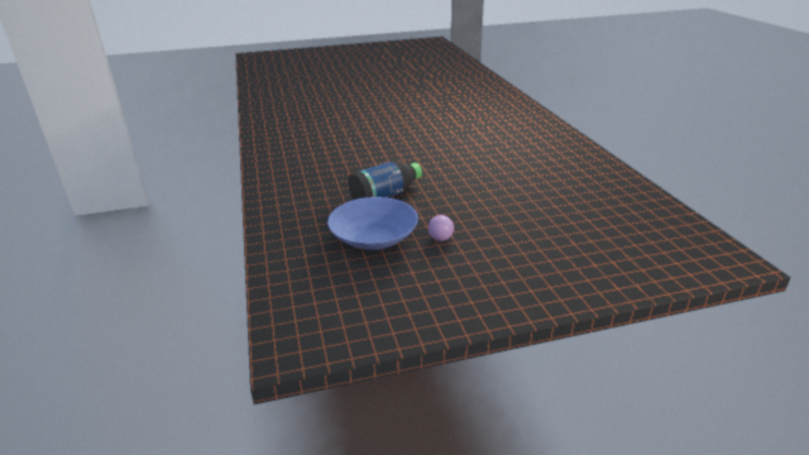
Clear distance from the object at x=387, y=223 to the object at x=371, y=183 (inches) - 1 in
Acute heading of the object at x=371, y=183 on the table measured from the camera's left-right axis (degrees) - 35°
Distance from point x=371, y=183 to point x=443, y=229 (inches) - 7 in
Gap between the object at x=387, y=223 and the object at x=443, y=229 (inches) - 1 in
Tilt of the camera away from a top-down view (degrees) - 58°
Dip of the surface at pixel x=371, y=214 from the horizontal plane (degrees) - 41°
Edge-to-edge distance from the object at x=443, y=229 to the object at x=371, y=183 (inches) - 5 in
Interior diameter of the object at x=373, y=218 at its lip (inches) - 6 in
